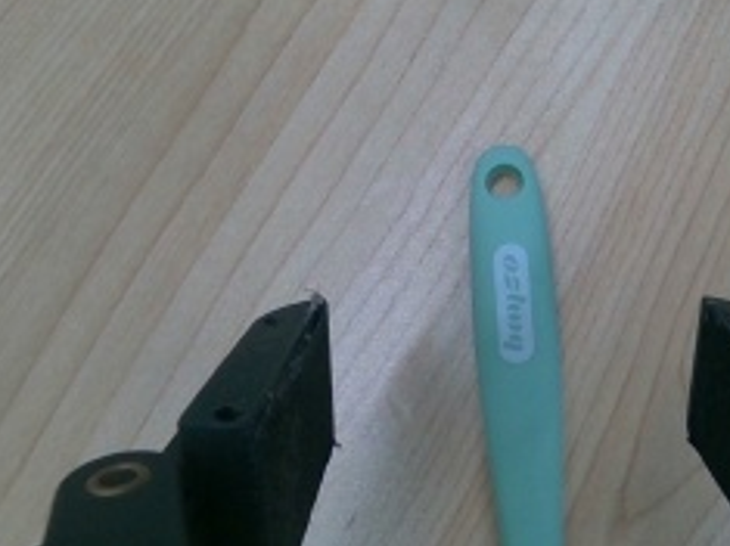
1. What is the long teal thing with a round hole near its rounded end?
A handle, likely of a utensil
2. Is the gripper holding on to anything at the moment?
No, its jaws are open and it isn't holding anything.
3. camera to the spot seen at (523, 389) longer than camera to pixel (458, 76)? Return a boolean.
False
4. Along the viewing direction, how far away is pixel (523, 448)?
5.3 inches.
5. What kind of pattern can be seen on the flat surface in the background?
It has a pale wood grain with streaky lines running diagonally.
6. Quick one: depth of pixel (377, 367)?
5.9 inches.
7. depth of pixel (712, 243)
5.4 inches.
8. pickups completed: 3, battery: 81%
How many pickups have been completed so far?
So far, 3 pickups have been completed.
